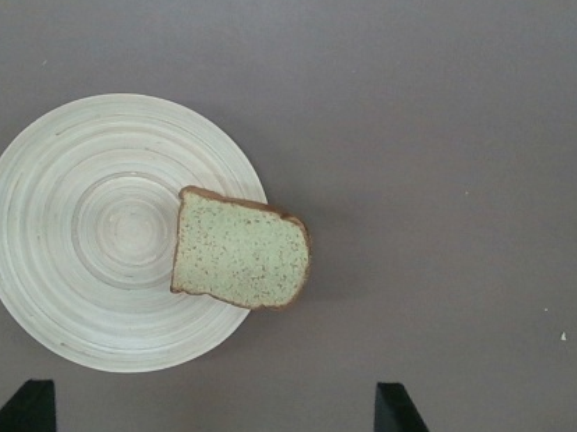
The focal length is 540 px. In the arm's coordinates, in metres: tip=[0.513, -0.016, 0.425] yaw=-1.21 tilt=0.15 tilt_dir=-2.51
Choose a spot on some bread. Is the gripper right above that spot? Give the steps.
Bread: pixel (243, 251)
Spot straight below the gripper: (225, 158)
Offset right in the image ≈ 0.015 m
Offset up in the image ≈ -0.091 m
Image right, in the arm's axes = (cos(yaw), sin(yaw)) = (cos(-1.21), sin(-1.21)) = (0.353, -0.936)
Image up, in the arm's axes = (-sin(yaw), cos(yaw)) = (0.936, 0.353)
Move = offset right * image right + offset up * image up = 0.015 * (0.353, -0.936) + (-0.091) * (0.936, 0.353) = (-0.080, -0.046) m
New position = tip + move = (0.513, -0.016) + (-0.080, -0.046) = (0.433, -0.062) m
Length of the move = sqrt((-0.080)^2 + (-0.046)^2) = 0.092 m
Lined up (within 0.02 m)? 0.092 >= 0.02, so no
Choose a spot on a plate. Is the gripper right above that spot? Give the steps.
Plate: pixel (78, 202)
Spot straight below the gripper: (225, 158)
Offset right in the image ≈ -0.158 m
Offset up in the image ≈ -0.046 m
Image right, in the arm's axes = (cos(yaw), sin(yaw)) = (cos(-1.21), sin(-1.21)) = (0.353, -0.936)
Image up, in the arm's axes = (-sin(yaw), cos(yaw)) = (0.936, 0.353)
Move = offset right * image right + offset up * image up = -0.158 * (0.353, -0.936) + (-0.046) * (0.936, 0.353) = (-0.099, 0.132) m
New position = tip + move = (0.513, -0.016) + (-0.099, 0.132) = (0.414, 0.116) m
Length of the move = sqrt((-0.099)^2 + 0.132^2) = 0.165 m
Lined up (within 0.02 m)? 0.165 >= 0.02, so no
